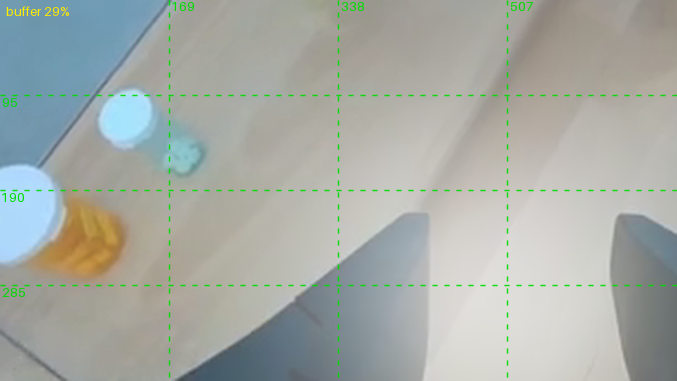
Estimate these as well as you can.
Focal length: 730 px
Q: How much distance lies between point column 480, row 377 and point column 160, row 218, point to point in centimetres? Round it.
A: About 19 cm apart.
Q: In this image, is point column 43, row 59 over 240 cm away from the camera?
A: no
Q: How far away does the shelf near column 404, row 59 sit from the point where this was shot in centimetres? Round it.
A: Depth: 40 cm.
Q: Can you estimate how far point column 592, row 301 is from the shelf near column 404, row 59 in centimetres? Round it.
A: That's roughly 17 cm.
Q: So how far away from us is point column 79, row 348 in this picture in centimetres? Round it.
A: Around 40 cm.
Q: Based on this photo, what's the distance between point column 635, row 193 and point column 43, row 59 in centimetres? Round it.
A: The distance is about 147 cm.
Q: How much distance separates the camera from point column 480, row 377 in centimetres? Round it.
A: The camera is 39 cm from point column 480, row 377.
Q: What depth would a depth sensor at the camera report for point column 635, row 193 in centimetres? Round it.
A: Depth: 39 cm.
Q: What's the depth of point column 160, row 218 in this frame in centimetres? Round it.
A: Somewhere near 41 cm.
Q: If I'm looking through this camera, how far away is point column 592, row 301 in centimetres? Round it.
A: Point column 592, row 301 sits about 38 cm away.
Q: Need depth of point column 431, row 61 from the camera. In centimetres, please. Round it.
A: 40 cm from the camera.
